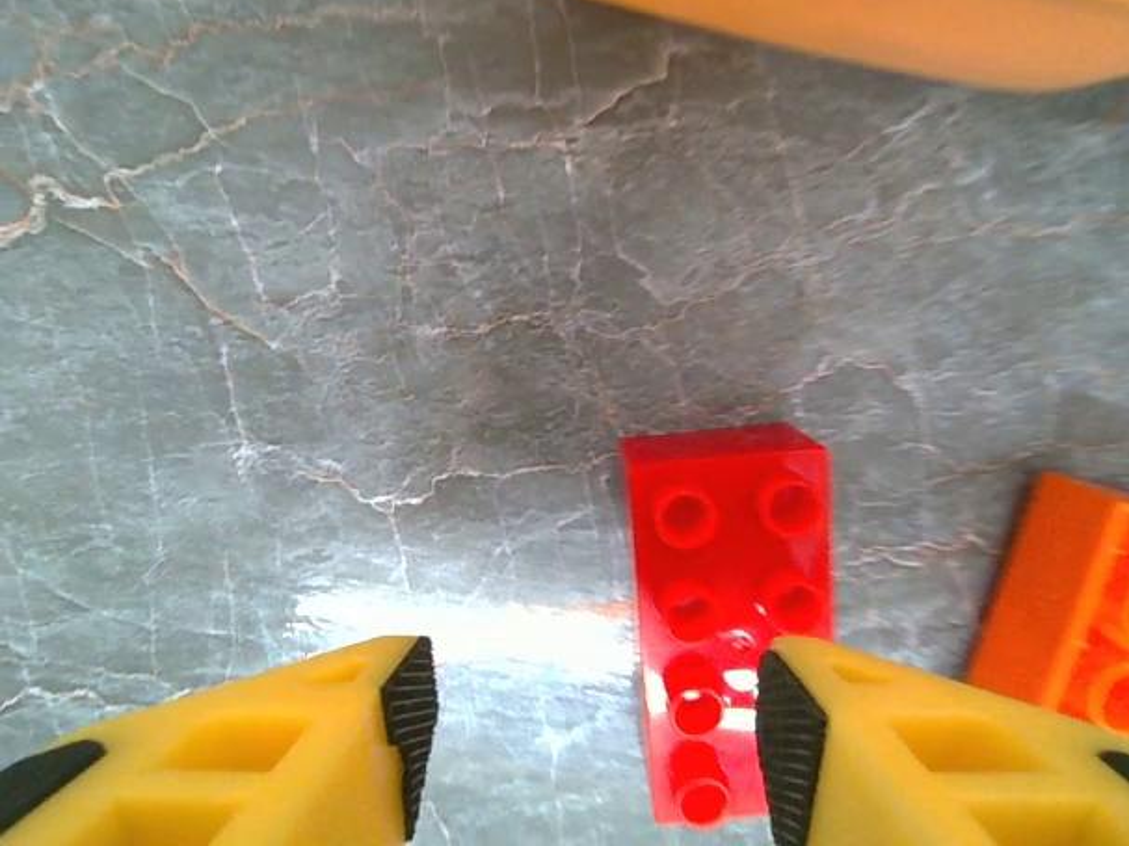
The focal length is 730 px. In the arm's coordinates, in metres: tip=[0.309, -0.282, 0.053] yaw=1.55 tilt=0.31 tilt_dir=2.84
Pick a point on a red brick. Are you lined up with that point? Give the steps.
Red brick: at (726, 623)
Where the gripper would land: (578, 557)
Error right in the picture ≈ 0.023 m
Error up in the picture ≈ -0.006 m
Picture right, in the arm's axes = (cos(yaw), sin(yaw)) = (cos(1.55), sin(1.55)) = (0.021, 1.000)
Picture up, in the arm's axes = (-sin(yaw), cos(yaw)) = (-1.000, 0.021)
Move = error right × picture right + error up × picture up = 0.023 × (0.021, 1.000) + (-0.006) × (-1.000, 0.021) = (0.006, 0.023) m
Goal = tip + move = (0.309, -0.282) + (0.006, 0.023) = (0.315, -0.259) m
Distance to move = √(0.006² + 0.023²) = 0.024 m
Lined up (within 0.02 m)? 0.024 ≥ 0.02, so no
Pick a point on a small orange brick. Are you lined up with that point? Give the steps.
Small orange brick: at (1107, 605)
Where the gripper would land: (578, 557)
Error right in the picture ≈ 0.085 m
Error up in the picture ≈ -0.003 m
Picture right, in the arm's axes = (cos(yaw), sin(yaw)) = (cos(1.55), sin(1.55)) = (0.021, 1.000)
Picture up, in the arm's axes = (-sin(yaw), cos(yaw)) = (-1.000, 0.021)
Move = error right × picture right + error up × picture up = 0.085 × (0.021, 1.000) + (-0.003) × (-1.000, 0.021) = (0.005, 0.085) m
Goal = tip + move = (0.309, -0.282) + (0.005, 0.085) = (0.314, -0.197) m
Distance to move = √(0.005² + 0.085²) = 0.085 m
Lined up (within 0.02 m)? 0.085 ≥ 0.02, so no
